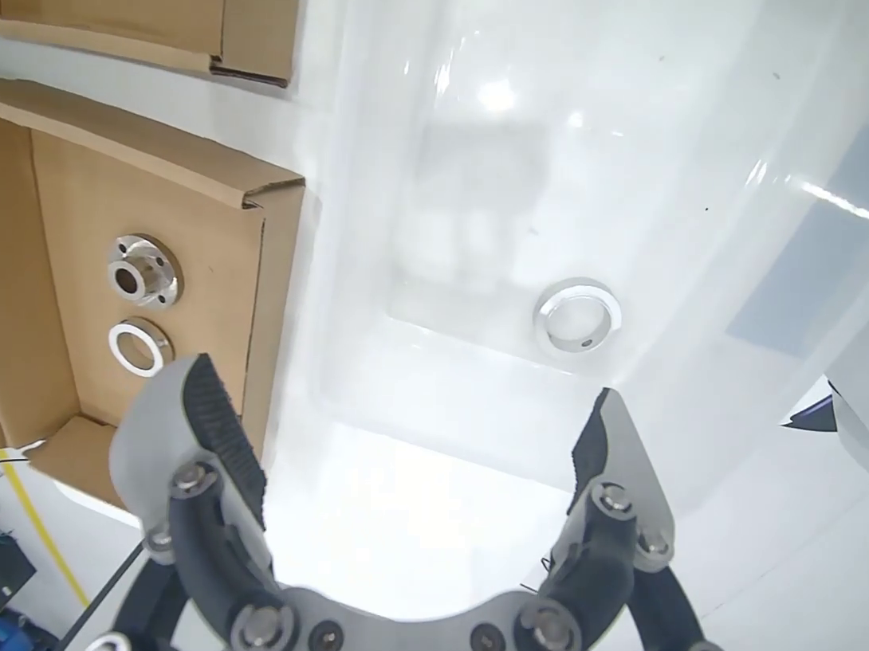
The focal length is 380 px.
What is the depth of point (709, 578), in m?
1.39
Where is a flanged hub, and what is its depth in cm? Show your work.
Location: (143, 266)
Endpoints: (139, 306), (154, 238)
Size in pixels = √((154 − 139)² + (306 − 238)²) = 70 px
Real size ≈ 4.9 cm
Distance from the camera = focal length × real size / size in pixels = 380 × 4.9 / 70 = 26.6 cm
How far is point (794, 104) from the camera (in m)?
0.16
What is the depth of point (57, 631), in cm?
344.2
